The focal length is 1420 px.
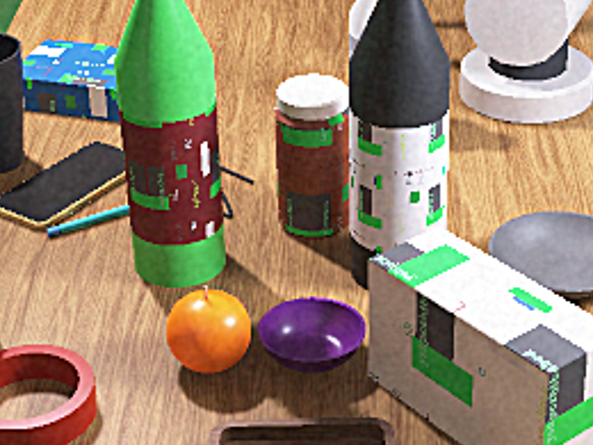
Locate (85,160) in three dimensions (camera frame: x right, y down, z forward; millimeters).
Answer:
(-195, -57, 1316)

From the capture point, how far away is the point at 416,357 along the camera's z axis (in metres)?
0.983

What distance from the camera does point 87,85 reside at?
1387 mm

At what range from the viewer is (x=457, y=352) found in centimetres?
94.3

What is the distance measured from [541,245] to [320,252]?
0.183 m

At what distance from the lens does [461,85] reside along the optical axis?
1.406 m

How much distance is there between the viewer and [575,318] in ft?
3.024

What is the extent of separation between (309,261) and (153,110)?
199 mm

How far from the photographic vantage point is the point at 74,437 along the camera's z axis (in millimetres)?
991

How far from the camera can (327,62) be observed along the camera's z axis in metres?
1.501

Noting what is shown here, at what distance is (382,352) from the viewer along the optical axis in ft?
3.334

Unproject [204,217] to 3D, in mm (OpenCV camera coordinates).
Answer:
(-73, -4, 1126)

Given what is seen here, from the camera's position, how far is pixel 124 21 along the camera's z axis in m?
1.608

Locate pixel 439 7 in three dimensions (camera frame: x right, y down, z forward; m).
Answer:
(0.162, -0.244, 1.616)

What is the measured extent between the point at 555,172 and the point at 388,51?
319 millimetres
